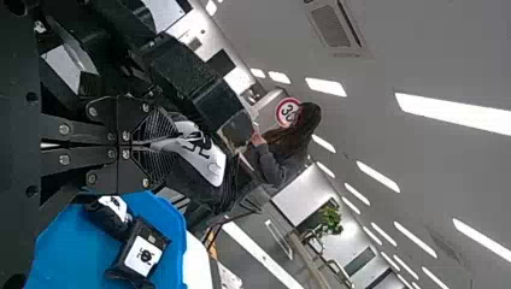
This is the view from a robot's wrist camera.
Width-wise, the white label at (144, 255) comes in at 49 mm.
